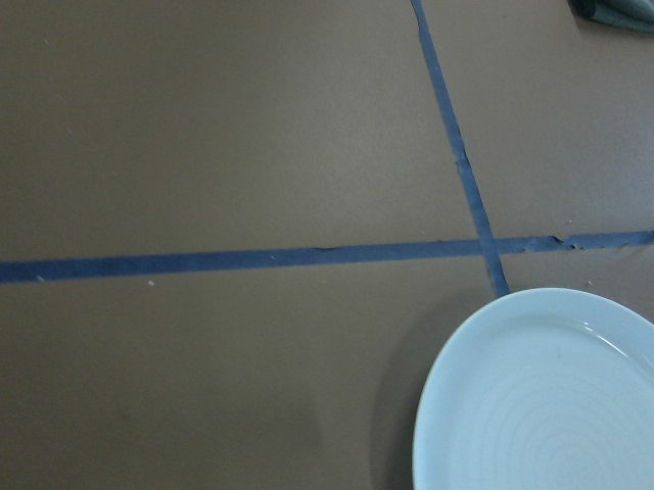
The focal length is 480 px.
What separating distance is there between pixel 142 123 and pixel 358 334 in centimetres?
16.3

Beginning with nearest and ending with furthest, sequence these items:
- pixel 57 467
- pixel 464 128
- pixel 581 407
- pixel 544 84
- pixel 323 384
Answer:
pixel 57 467, pixel 323 384, pixel 581 407, pixel 464 128, pixel 544 84

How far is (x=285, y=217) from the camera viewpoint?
0.846 feet

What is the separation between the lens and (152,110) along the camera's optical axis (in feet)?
0.87

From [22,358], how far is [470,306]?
0.717ft

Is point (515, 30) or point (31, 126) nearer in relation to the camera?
point (31, 126)

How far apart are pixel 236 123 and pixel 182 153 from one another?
0.04 metres

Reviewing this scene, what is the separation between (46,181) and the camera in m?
0.24

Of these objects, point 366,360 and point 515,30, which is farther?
point 515,30

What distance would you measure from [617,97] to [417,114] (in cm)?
17.2

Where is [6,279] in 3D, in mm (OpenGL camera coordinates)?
(-145, -14, -213)

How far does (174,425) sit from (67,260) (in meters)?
0.09

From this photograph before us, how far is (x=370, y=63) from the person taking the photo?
1.035 ft

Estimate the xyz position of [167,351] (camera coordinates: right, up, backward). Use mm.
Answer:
(-73, -48, -217)

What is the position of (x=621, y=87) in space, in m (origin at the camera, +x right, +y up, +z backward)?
(0.227, 0.124, -0.365)

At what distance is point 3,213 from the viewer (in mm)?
225

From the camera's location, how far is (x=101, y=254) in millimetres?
228

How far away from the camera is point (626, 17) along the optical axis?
0.39m

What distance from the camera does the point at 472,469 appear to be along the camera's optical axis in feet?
0.74

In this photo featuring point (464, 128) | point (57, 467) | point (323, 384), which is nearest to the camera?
point (57, 467)

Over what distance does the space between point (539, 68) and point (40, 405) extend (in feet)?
1.23

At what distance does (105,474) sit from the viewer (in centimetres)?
19.3
